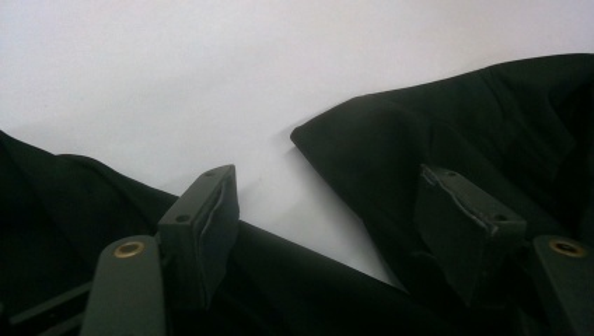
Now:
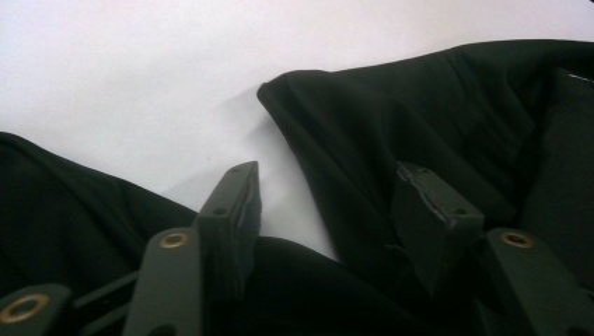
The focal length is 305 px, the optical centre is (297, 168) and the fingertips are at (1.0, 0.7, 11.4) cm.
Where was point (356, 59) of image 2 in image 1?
[393, 81]
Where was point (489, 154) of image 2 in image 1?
[530, 175]
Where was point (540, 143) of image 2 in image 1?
[585, 165]
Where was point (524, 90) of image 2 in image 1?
[563, 109]
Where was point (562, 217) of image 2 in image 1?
out of view
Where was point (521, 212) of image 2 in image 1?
[576, 236]
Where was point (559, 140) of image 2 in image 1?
out of view
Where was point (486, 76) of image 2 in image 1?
[525, 94]
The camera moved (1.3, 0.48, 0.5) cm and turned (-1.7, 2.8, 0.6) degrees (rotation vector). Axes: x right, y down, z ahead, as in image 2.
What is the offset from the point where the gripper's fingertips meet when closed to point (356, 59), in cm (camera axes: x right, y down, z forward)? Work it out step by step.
Match in image 1: (393, 81)
Lens distortion: small
Without the rotation = (393, 81) rotated by (1.7, -2.8, -0.6) degrees = (377, 72)
Shift in x = 377 - 356 = 21 px
Pixels from centre = 377 - 297 = 80 px
Depth = (focal length * move right - pixels from centre * move ahead) / shift = (305 * 1.3 - 80 * 0.5) / 21 = (396.5 - 40) / 21 = 356.5 / 21 = 17.0 cm
Right of the camera = (x - centre x) * depth / focal length = (356 - 297) * 17.0 / 305 = 3.3 cm
Down from the camera = (y - centre y) * depth / focal length = (59 - 168) * 17.0 / 305 = -6.1 cm
From the fingertips = (right, down, depth) - fingertips = (3.3, -6.1, 17.0) - (1.0, 0.7, 11.4) = (2.3, -6.8, 5.6) cm
Between the fingers? no
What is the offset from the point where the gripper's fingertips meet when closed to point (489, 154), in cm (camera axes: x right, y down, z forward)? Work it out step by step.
Match in image 1: (530, 175)
Lens distortion: small
Without the rotation = (530, 175) rotated by (1.7, -2.8, -0.6) degrees = (507, 164)
Shift in x = 507 - 489 = 18 px
Pixels from centre = 507 - 297 = 210 px
Depth = (focal length * move right - pixels from centre * move ahead) / shift = (305 * 1.3 - 210 * 0.5) / 18 = (396.5 - 105) / 18 = 291.5 / 18 = 16.2 cm
Right of the camera = (x - centre x) * depth / focal length = (489 - 297) * 16.2 / 305 = 10.2 cm
Down from the camera = (y - centre y) * depth / focal length = (154 - 168) * 16.2 / 305 = -0.7 cm
From the fingertips = (right, down, depth) - fingertips = (10.2, -0.7, 16.2) - (1.0, 0.7, 11.4) = (9.2, -1.4, 4.8) cm
Between the fingers? no
